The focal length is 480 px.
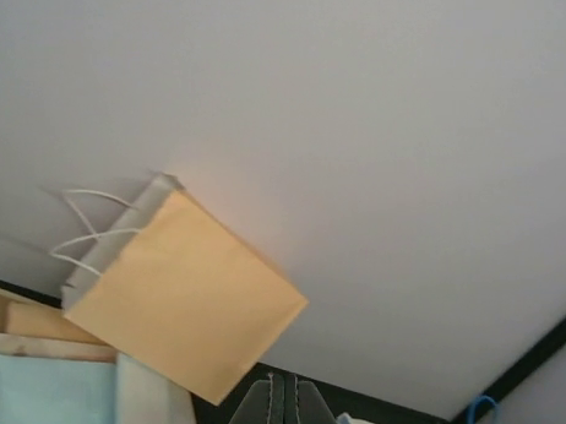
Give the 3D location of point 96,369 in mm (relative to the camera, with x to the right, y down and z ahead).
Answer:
(-243, 204, 608)

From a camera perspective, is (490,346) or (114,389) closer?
(114,389)

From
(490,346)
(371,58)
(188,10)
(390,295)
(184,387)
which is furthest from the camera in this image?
(490,346)

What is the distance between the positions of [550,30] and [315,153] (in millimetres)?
355

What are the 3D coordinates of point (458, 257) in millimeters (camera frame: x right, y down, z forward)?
(308, 81, 837)

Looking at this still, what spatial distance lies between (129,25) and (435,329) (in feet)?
2.433

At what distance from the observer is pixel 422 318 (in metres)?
0.904

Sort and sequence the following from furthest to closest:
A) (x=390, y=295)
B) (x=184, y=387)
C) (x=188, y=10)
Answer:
1. (x=390, y=295)
2. (x=184, y=387)
3. (x=188, y=10)

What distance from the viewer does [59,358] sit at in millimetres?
596

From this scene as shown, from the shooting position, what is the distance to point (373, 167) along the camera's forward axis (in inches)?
28.62

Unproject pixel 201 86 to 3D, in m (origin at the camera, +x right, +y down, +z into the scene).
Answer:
(-0.107, -0.163, 0.636)

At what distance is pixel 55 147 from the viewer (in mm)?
654

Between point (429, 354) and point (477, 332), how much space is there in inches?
4.09

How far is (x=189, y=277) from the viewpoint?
627mm

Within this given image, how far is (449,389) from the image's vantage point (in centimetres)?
102.8

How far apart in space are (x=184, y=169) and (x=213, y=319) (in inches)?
8.52

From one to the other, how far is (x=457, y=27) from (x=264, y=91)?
266 mm

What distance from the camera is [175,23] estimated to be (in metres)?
0.595

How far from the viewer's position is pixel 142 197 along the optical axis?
0.670m

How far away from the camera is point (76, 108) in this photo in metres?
0.631

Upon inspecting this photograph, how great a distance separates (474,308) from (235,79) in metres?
0.620

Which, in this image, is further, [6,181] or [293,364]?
[293,364]

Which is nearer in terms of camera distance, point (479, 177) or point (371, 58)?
point (371, 58)
